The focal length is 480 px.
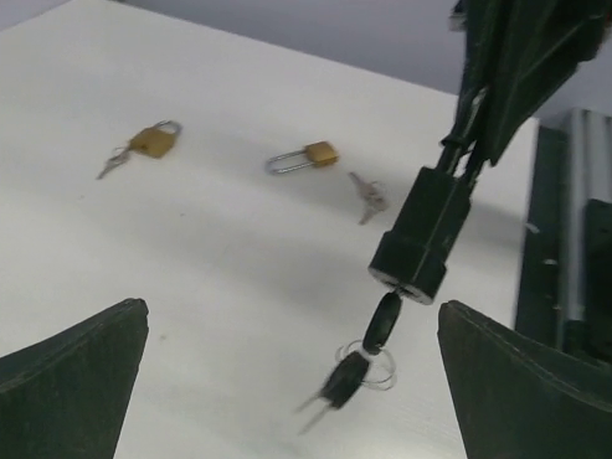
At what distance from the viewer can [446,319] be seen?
14.3cm

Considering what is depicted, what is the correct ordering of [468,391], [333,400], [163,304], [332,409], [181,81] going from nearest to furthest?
[468,391]
[333,400]
[332,409]
[163,304]
[181,81]

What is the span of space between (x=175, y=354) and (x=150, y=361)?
0.056 feet

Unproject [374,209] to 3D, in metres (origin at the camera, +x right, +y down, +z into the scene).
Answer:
(0.065, -0.019, 0.463)

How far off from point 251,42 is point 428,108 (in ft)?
0.893

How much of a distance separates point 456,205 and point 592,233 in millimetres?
337

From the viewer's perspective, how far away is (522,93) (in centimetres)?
22.1

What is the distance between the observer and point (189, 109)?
55.6cm

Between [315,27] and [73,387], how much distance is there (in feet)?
2.314

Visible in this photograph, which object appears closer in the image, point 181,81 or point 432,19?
point 181,81

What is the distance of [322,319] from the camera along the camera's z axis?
14.44 inches

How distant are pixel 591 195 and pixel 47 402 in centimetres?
55.6

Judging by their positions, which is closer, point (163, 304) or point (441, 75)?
point (163, 304)

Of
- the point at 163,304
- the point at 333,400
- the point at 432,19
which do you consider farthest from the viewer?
the point at 432,19

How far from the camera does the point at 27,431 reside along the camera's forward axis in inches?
3.31

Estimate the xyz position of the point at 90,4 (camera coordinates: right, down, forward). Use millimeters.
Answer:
(-329, -342, 739)

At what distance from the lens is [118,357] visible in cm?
12.6

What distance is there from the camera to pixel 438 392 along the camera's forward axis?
33.3 centimetres

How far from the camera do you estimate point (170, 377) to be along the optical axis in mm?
319

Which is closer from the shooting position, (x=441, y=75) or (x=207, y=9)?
(x=441, y=75)

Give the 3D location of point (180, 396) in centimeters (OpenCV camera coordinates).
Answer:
(-8.2, 10.9, 31.0)

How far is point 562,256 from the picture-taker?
18.21 inches

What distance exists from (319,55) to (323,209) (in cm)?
37.5
